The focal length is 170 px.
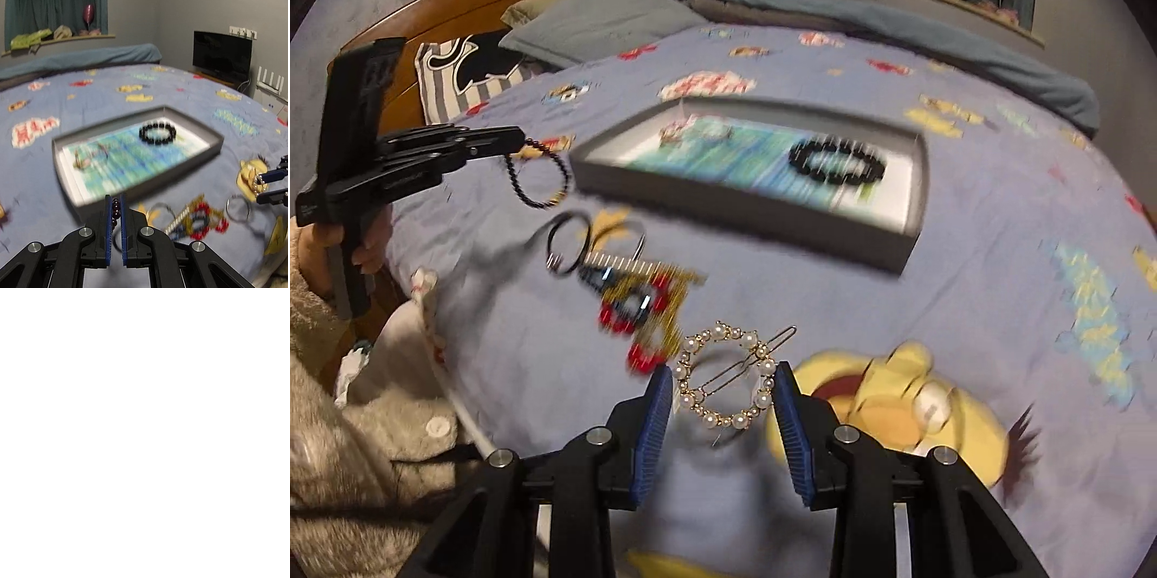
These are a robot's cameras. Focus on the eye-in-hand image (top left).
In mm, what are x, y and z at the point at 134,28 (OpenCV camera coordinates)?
(-61, -1828, 2142)

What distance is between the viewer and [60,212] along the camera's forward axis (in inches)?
7.72

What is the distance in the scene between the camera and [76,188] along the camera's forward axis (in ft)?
0.767

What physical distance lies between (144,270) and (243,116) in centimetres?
57.2

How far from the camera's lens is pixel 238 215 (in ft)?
0.718

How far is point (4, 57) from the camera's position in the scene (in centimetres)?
133.7

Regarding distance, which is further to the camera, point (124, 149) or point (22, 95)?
point (22, 95)

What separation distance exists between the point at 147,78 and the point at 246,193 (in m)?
0.757

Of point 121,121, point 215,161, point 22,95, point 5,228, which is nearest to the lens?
point 5,228

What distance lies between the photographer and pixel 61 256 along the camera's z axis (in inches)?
2.04

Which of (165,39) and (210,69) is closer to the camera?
(210,69)

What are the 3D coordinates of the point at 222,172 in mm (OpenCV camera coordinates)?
(146, 48, 276)

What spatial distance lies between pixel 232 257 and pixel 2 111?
0.849m

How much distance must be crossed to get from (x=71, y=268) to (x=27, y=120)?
0.522 m

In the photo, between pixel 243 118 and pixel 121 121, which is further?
pixel 243 118

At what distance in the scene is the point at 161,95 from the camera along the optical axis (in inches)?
24.22

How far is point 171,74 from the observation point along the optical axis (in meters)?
0.972

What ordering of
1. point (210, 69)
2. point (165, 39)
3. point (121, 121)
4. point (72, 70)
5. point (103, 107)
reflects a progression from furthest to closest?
point (165, 39) → point (210, 69) → point (72, 70) → point (103, 107) → point (121, 121)

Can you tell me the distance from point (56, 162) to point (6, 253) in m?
0.168

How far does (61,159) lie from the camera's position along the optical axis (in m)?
0.291

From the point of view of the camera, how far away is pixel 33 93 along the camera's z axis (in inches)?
26.25

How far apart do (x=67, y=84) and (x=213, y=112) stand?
2.334ft

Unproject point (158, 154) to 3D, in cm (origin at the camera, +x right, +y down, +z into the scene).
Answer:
(2.8, 1.9, 31.4)
